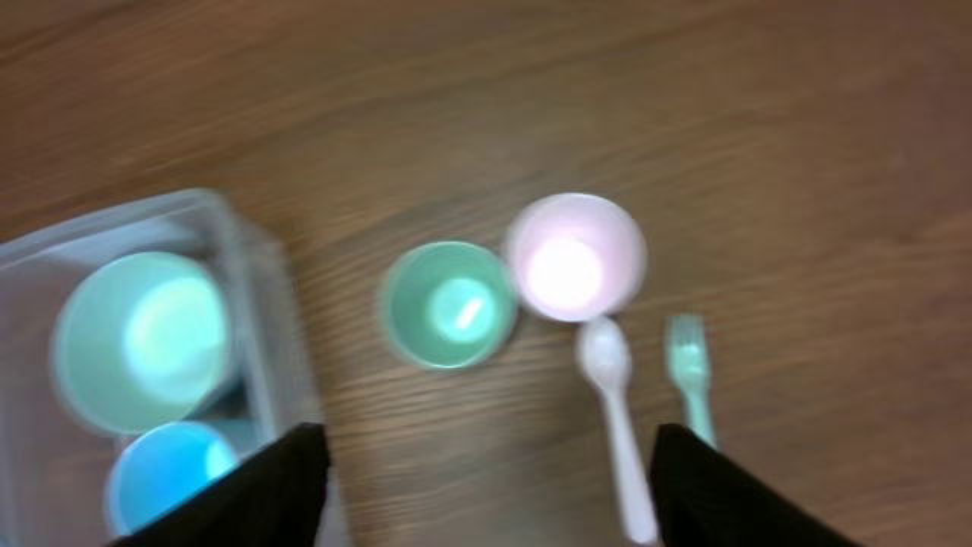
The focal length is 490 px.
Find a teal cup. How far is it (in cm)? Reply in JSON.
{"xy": [447, 303], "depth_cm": 37.4}
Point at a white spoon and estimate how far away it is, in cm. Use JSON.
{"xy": [602, 347], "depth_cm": 35.2}
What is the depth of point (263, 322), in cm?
30.4
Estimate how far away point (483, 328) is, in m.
0.367
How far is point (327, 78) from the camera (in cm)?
41.0
